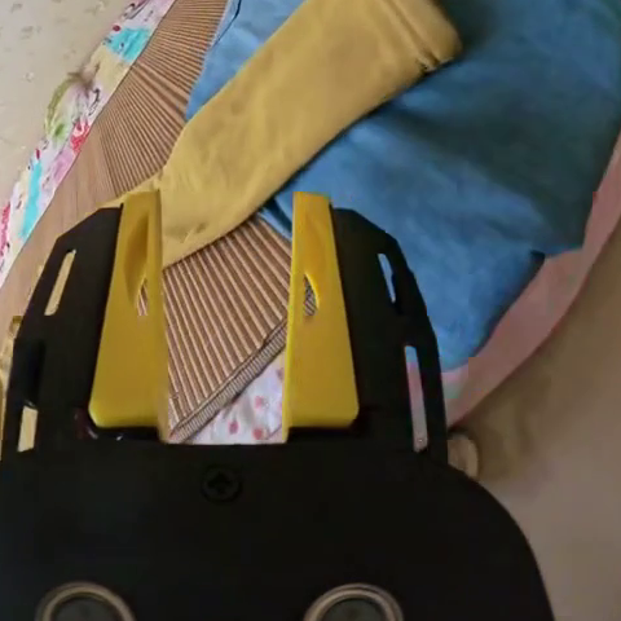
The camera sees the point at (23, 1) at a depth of 67.3 cm.
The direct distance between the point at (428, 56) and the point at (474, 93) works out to 3.3 cm.
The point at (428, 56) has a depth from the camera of 17.3 cm.
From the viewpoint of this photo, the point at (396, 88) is 19.0 cm away.
